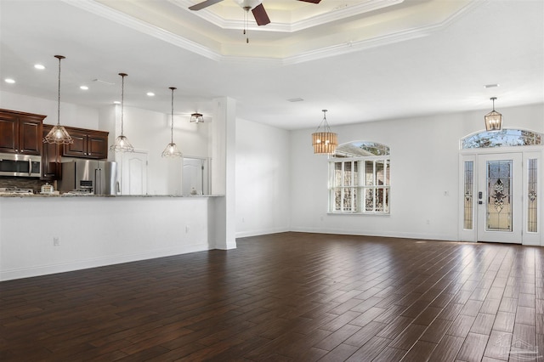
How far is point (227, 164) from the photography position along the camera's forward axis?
7758 mm

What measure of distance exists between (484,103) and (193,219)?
6.71 m

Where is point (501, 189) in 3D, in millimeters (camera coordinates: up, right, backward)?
(-187, 5323, -8828)

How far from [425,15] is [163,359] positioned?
4782mm

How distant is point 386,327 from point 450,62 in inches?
173

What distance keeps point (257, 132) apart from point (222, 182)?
3315mm

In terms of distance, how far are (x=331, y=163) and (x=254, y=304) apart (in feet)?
26.4

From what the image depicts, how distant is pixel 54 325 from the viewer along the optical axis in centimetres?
321

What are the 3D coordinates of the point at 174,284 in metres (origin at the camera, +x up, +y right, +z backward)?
(-1.27, -1.20, -4.70)

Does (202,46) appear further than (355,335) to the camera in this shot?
Yes

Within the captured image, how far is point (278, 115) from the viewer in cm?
973

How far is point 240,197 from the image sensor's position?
33.0 ft

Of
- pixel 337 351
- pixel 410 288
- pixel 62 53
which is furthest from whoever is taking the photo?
pixel 62 53

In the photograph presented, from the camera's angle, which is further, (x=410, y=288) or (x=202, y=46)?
(x=202, y=46)

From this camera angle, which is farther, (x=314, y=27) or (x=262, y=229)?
(x=262, y=229)

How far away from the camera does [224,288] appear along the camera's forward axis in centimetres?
447

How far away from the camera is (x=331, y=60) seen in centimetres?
573

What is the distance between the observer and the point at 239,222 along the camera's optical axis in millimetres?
9953

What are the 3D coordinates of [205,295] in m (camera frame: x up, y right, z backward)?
(-1.24, -0.73, -4.15)

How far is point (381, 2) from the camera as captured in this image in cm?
476

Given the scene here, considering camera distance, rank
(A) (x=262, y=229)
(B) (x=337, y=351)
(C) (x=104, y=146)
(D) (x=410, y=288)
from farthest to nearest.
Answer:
(A) (x=262, y=229), (C) (x=104, y=146), (D) (x=410, y=288), (B) (x=337, y=351)

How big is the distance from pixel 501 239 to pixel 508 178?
4.58ft

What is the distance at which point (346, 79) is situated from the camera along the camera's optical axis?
261 inches
